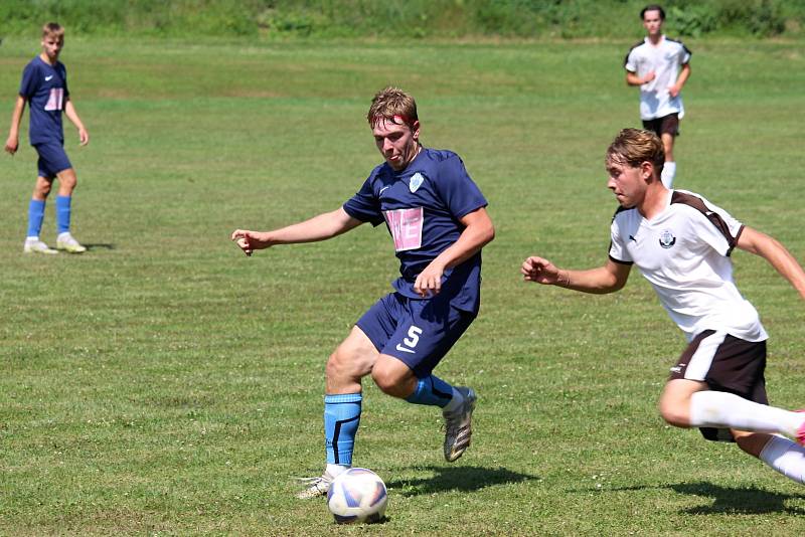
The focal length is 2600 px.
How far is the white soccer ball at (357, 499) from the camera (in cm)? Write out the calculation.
Edges: (327, 495), (387, 495)
Real span ≈ 28.5 cm
Span in the image = 387 − 327 = 60 px
Depth = focal length × real span / span in the image = 2600 × 28.5 / 60 = 1235.0 cm
